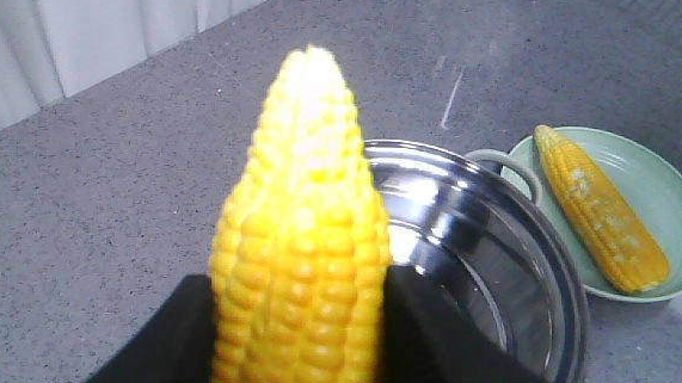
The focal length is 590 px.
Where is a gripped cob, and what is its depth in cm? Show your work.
Pixel: (624, 248)
Edge pixels: (539, 127), (650, 287)
Span in pixels = √((650 − 539)² + (287 − 127)²) = 195 px
True span ≈ 17.5 cm
Distance from the camera = focal length × true span / span in pixels = 590 × 17.5 / 195 = 52.9 cm
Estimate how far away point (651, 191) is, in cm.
57.6
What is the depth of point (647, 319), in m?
0.502
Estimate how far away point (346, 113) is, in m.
0.114
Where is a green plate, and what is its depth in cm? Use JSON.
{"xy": [652, 186], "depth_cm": 57.8}
